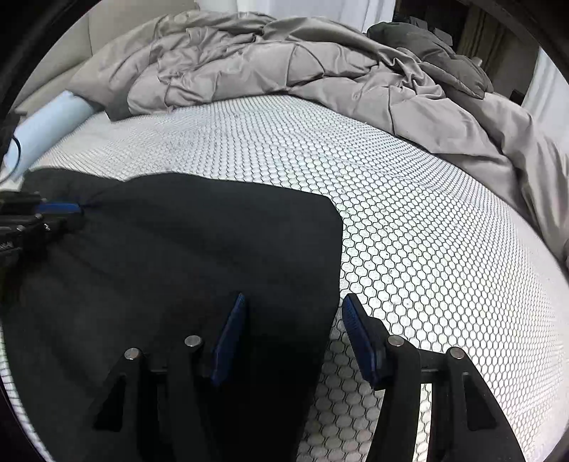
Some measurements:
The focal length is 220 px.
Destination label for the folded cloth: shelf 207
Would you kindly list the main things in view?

Black cloth, patterned white mattress, grey bedding, black grippers

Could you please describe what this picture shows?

A piece of black cloth lies on a white mattress with a honeycomb pattern, with crumpled grey bedding behind it and black gripper fingers in the foreground.

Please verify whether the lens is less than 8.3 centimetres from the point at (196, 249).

No.

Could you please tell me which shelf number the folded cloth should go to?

The folded cloth should go to shelf 207.

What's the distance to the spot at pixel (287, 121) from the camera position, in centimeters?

Somewhere near 31.6 centimetres.

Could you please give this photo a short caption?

Black cloth on a bed

